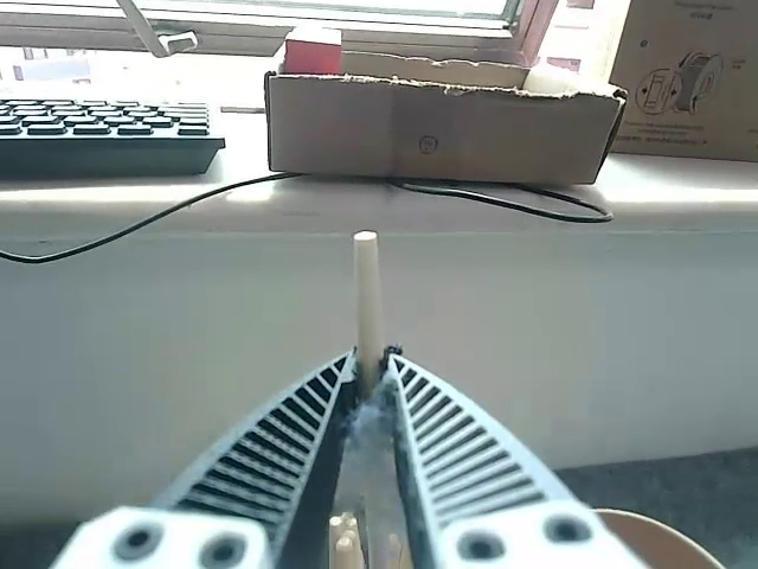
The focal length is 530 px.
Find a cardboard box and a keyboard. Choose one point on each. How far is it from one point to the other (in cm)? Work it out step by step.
Cardboard box: at (439, 125), depth ≈ 27.1 cm
Keyboard: at (107, 117), depth ≈ 28.3 cm
Difference across the image ≈ 17.4 cm
Depth difference = 28.3 - 27.1 = 1.2 cm
Total distance = √(difference across the image² + depth difference²) = √(17.4² + 1.2²) = 17.4 cm
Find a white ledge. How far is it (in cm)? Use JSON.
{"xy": [380, 215], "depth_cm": 28.8}
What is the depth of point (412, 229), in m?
0.300
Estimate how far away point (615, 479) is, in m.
0.473
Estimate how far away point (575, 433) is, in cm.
45.2
